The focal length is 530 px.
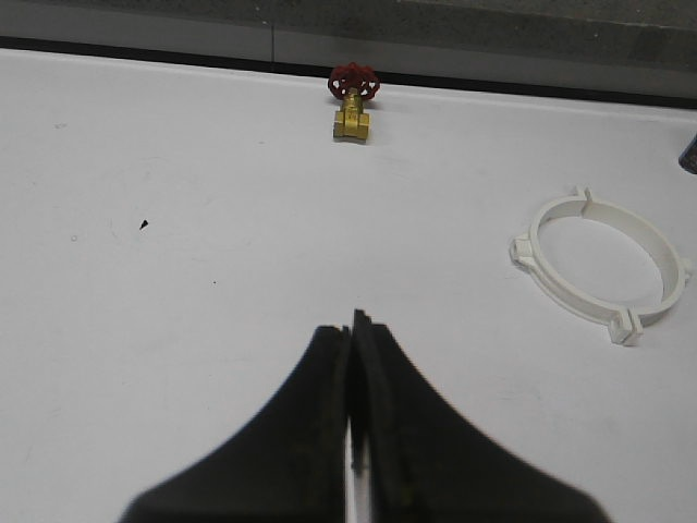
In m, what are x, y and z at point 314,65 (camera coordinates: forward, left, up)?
(0.596, 0.039, 0.191)

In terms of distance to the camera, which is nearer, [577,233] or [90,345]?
[90,345]

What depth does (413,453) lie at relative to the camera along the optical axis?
0.228 feet

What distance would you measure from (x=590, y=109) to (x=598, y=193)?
136 mm

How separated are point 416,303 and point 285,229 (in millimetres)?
125

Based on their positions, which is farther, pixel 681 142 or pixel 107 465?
pixel 681 142

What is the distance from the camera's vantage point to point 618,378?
38.6cm

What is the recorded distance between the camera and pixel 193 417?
0.338 metres

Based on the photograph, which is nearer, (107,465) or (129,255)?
(107,465)

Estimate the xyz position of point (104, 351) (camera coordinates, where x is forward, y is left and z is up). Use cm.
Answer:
(36.1, 16.4, -7.6)

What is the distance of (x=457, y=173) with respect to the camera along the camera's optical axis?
1.685ft

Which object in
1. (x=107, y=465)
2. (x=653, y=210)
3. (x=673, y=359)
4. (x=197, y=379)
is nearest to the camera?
(x=107, y=465)

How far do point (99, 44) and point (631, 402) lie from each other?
1.968 ft

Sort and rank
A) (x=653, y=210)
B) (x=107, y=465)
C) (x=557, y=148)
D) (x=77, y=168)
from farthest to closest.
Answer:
(x=557, y=148)
(x=653, y=210)
(x=77, y=168)
(x=107, y=465)

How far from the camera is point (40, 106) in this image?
51.5 cm

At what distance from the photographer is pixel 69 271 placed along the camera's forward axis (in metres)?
0.398

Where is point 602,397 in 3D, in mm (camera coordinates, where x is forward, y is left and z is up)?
(376, -177, -111)

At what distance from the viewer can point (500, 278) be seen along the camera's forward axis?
435 mm

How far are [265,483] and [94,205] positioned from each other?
0.432 meters

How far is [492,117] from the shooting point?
576 millimetres

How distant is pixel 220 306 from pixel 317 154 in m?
0.189

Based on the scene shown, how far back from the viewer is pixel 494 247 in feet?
1.499
